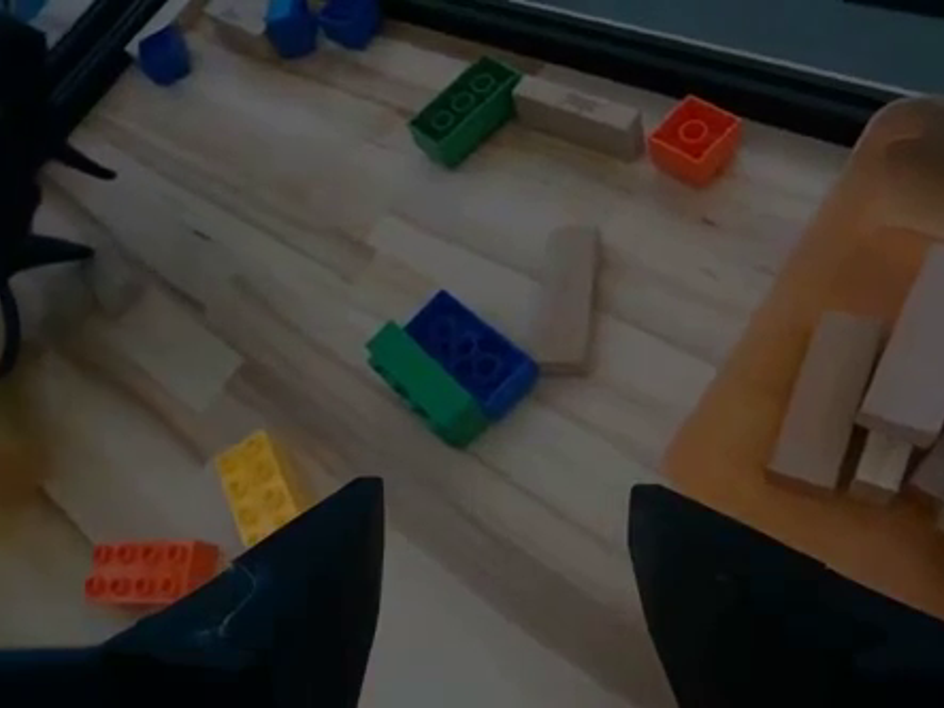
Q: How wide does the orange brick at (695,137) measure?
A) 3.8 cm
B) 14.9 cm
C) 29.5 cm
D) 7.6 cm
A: A
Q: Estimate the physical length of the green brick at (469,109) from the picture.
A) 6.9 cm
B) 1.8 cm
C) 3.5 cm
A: A
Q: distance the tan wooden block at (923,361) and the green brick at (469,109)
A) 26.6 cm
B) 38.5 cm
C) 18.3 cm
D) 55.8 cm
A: A
